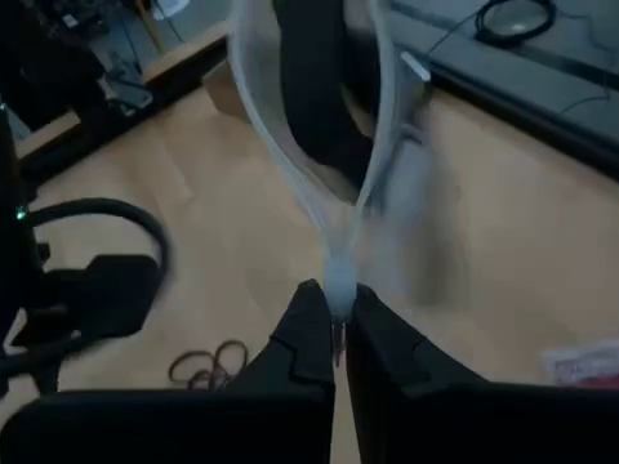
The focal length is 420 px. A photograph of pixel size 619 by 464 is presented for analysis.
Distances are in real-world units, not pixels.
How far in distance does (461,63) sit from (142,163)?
1453mm

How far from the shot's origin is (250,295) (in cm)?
38.1

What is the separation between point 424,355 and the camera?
6.7cm

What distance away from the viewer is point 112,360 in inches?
14.93

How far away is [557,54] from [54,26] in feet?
5.25

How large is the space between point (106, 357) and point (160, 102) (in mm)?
410

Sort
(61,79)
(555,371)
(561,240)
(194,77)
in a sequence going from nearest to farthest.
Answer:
(555,371) < (561,240) < (61,79) < (194,77)

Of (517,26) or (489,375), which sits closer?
(489,375)

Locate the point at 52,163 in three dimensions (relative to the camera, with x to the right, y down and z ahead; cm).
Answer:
(-38.6, -10.3, 60.6)

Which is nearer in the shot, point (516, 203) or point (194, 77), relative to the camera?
point (516, 203)

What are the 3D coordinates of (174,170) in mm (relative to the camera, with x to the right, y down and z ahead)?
(-174, -79, 531)

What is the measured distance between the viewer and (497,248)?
34.2 cm

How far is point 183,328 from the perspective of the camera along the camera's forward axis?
37.9cm

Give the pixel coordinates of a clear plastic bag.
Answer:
(314, 143)

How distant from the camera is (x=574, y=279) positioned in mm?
310

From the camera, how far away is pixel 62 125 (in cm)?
67.8

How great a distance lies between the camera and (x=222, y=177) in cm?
49.6

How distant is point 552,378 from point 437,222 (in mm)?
150
